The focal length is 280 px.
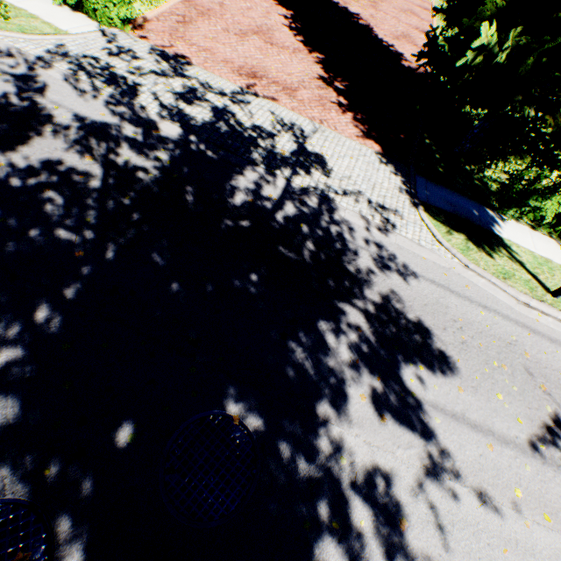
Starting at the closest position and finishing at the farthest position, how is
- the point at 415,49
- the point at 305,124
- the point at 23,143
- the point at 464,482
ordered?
the point at 464,482, the point at 23,143, the point at 305,124, the point at 415,49

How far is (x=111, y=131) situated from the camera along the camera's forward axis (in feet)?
20.0

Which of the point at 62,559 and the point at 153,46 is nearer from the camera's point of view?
the point at 62,559

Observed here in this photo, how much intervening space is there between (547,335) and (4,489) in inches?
369

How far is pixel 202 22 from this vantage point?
33.1ft

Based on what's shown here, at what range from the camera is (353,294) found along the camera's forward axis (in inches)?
211

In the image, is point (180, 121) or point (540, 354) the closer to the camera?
point (540, 354)

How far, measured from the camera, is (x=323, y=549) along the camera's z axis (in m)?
3.22

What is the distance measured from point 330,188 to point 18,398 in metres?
6.77

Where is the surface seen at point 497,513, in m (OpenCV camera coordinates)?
(3.02, 3.24, 3.91)

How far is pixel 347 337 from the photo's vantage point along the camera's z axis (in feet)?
15.8

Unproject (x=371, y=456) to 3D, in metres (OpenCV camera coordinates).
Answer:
(1.26, 2.43, 3.88)

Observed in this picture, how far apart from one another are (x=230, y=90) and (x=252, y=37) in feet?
12.5

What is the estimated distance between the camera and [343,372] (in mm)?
4445

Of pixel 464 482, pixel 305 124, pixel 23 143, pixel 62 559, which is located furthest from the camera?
pixel 305 124

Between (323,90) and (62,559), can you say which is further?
(323,90)

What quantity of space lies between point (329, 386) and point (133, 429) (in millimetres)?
2666

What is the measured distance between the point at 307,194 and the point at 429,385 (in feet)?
15.3

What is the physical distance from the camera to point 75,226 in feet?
15.2

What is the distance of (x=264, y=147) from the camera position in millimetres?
7184

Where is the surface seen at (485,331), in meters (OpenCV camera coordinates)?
(4.19, 1.05, 5.74)

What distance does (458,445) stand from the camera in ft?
14.1

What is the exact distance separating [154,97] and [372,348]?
311 inches
